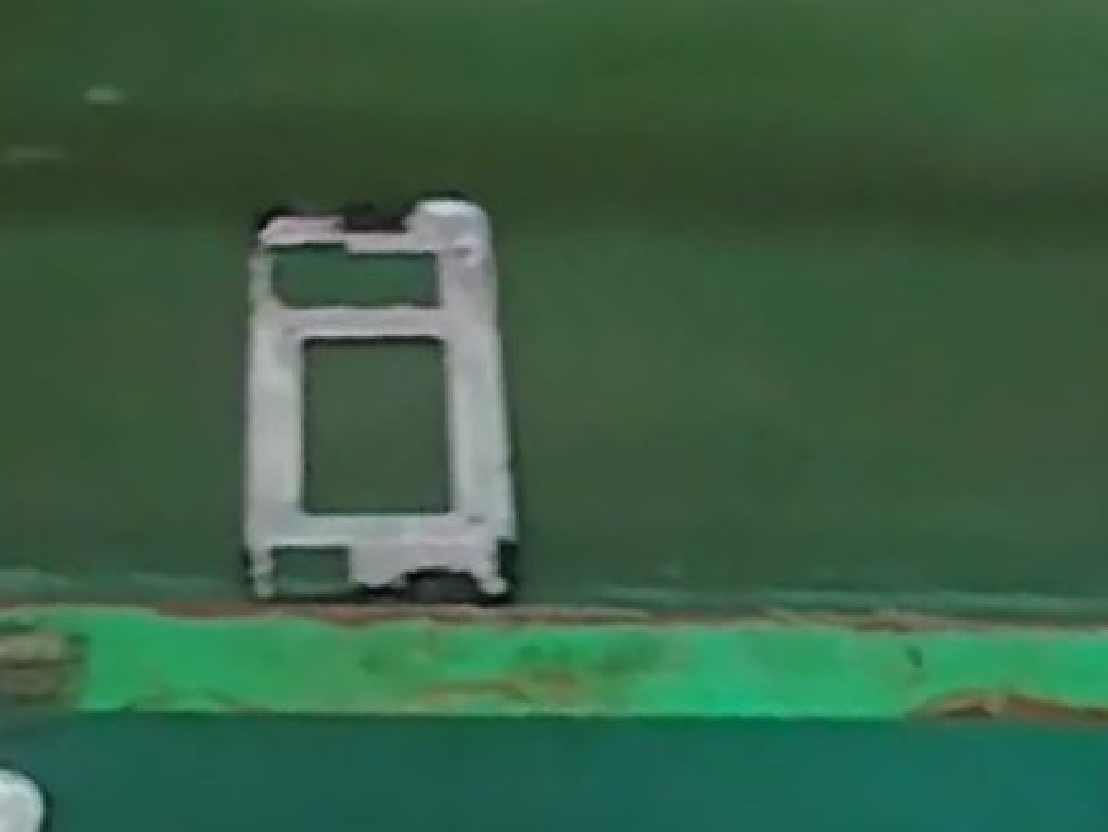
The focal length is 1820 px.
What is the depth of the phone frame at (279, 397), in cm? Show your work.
Edge pixels: (374, 216), (374, 592)
Real size ≈ 11.2 cm
Size in the image = 592 - 216 = 376 px
Distance from the camera = focal length * real size / size in the image = 1820 * 11.2 / 376 = 54.2 cm
